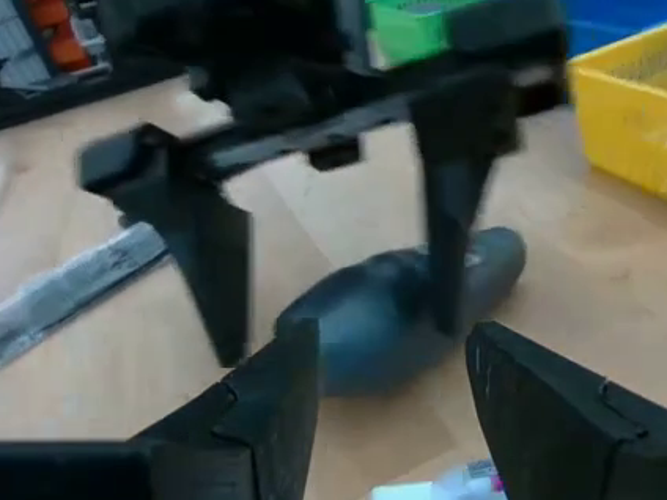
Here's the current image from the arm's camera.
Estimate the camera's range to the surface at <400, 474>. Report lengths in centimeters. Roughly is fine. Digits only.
17

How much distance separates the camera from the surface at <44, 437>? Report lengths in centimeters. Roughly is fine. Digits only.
21

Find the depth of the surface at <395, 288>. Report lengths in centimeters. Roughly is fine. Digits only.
18

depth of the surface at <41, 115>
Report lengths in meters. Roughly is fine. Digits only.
0.56

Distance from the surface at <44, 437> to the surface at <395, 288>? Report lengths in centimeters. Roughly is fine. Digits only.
16

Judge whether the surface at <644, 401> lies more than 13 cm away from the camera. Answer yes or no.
no

